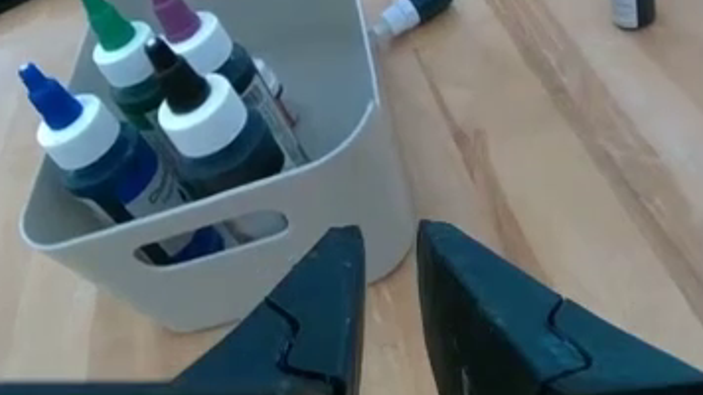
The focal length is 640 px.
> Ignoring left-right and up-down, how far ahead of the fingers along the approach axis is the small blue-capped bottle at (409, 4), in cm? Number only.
25.7
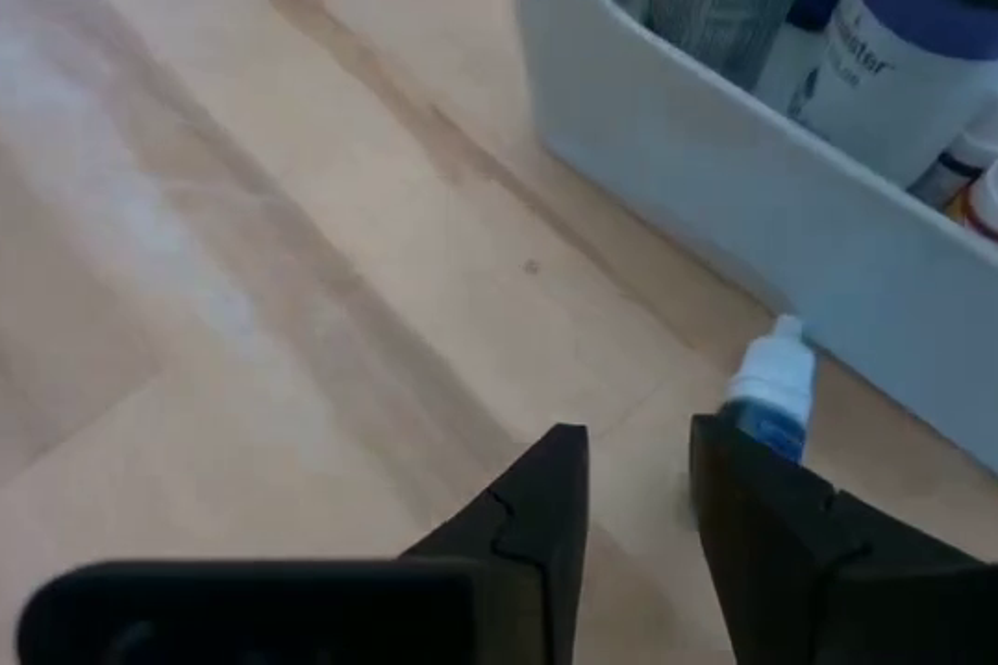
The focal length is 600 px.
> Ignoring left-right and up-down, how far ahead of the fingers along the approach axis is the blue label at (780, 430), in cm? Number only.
1.0
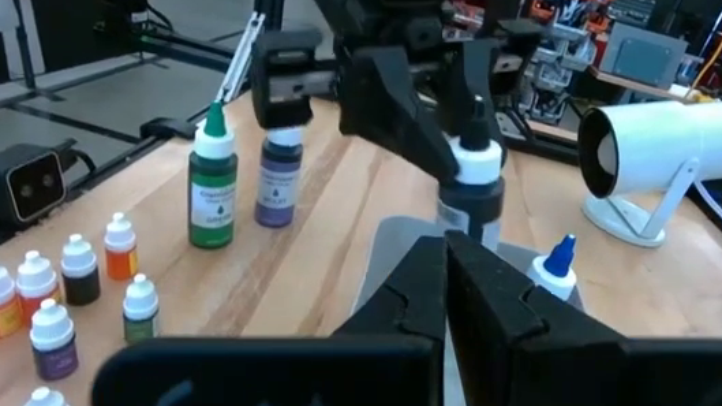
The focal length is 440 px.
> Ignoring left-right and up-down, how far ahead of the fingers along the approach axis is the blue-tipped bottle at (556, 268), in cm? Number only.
12.9
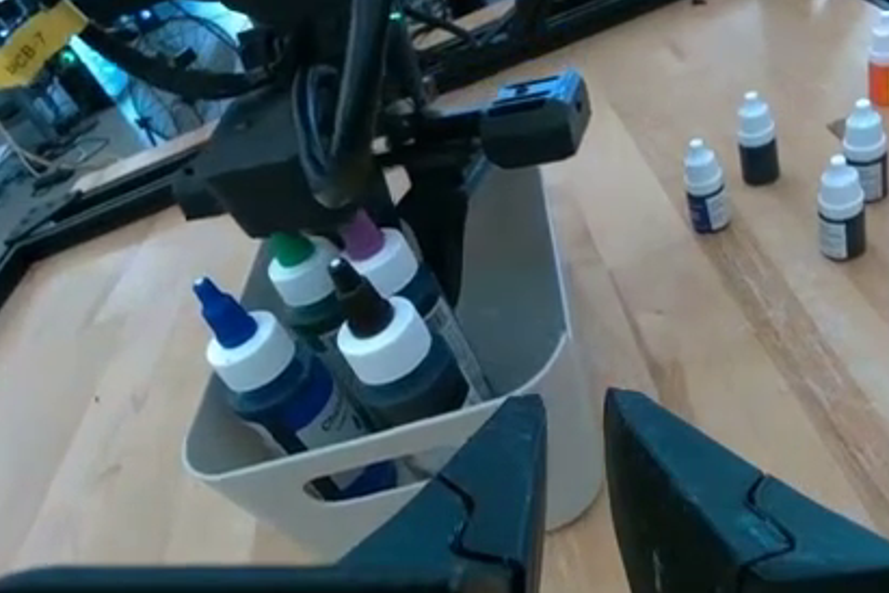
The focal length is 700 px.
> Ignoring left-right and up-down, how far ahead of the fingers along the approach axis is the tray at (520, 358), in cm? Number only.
21.0
